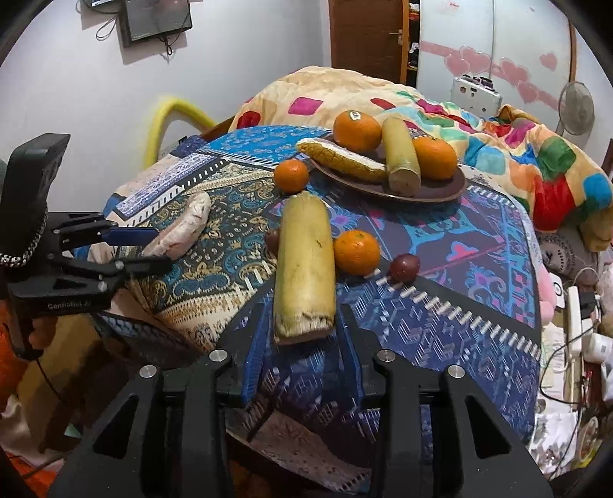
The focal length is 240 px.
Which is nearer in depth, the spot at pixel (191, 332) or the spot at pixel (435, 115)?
the spot at pixel (191, 332)
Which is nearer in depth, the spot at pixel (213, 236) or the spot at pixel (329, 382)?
the spot at pixel (329, 382)
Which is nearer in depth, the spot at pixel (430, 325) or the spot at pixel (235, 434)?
the spot at pixel (430, 325)
